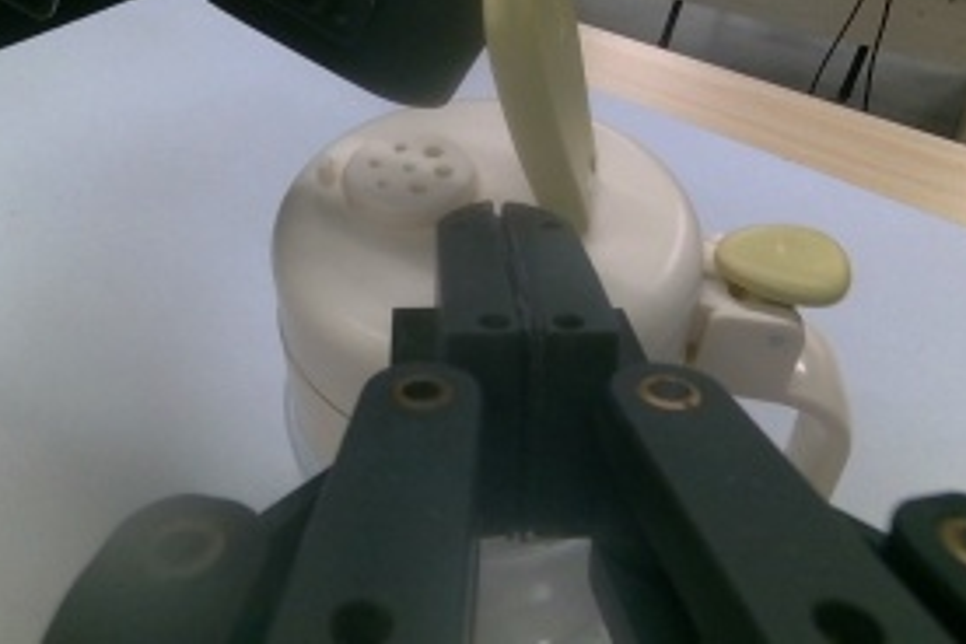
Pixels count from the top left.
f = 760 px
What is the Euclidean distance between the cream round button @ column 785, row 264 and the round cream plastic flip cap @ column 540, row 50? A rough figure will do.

57 mm

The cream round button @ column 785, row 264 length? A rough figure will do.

21 mm

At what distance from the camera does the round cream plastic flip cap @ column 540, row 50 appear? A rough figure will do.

110 mm

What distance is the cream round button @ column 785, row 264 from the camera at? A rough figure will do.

127 mm

